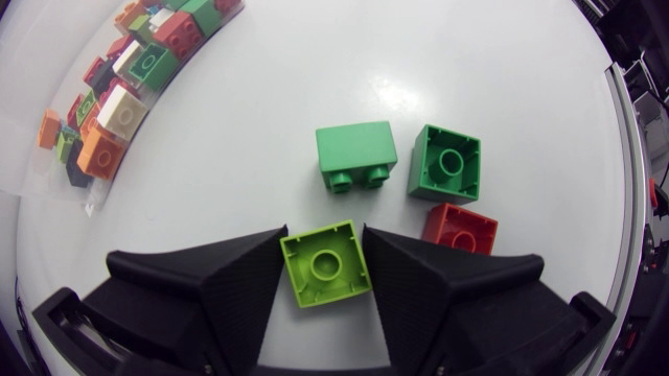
What's the depth of point (328, 256) in this frame? Roughly is fine. Don't use digits.
ten centimetres
Looking at this photo, what's the depth of point (446, 206)? Roughly is fine. Don't use digits.
nine centimetres
Give an estimate of the distance between point (328, 256) and point (190, 234). Roughly is fine. Don't use digits.
eight centimetres
how far away is point (237, 187) from the camera in this shot
Roughly is fine. Don't use digits.
thirteen centimetres
Find the distance between point (235, 141) and point (503, 120). Roughly is fine. Don't use digits.
eighteen centimetres
Distance between point (446, 206) and point (214, 133) please
Roughly is fine. Don't use digits.
fourteen centimetres
What distance is point (214, 133) from the camera at? Roughly is fine. Don't use digits.
fourteen centimetres
